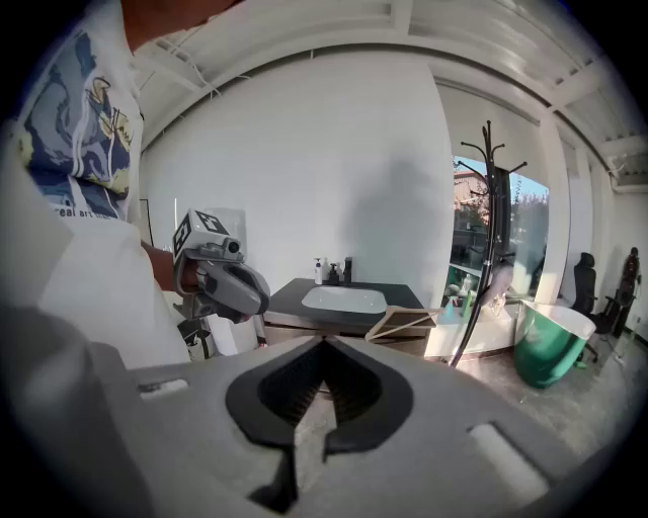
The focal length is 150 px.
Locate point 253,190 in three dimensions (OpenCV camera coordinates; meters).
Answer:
(-0.535, -0.528, 1.038)

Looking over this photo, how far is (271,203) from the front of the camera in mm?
1029

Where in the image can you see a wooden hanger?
(400, 325)

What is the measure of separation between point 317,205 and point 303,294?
57.0 centimetres

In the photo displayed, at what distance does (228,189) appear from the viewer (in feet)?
3.556

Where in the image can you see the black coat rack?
[490,246]

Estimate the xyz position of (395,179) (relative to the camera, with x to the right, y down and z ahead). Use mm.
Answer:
(435, -498, 826)

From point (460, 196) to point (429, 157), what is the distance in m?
0.581

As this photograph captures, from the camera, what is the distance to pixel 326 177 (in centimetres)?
91.2

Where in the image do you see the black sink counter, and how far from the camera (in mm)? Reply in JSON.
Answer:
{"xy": [297, 293], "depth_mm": 861}

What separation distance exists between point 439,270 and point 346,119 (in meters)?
1.179

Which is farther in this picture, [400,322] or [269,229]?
[269,229]

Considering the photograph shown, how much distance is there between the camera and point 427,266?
89.0 centimetres

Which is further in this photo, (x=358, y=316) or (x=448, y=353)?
(x=448, y=353)

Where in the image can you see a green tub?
[551, 345]

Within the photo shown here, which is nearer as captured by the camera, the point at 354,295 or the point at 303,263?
the point at 354,295

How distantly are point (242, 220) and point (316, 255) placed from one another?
0.659 metres

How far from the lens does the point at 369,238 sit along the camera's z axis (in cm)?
94.0

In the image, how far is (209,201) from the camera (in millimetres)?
1152

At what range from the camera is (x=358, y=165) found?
2.801 ft

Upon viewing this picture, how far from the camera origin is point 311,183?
3.087ft
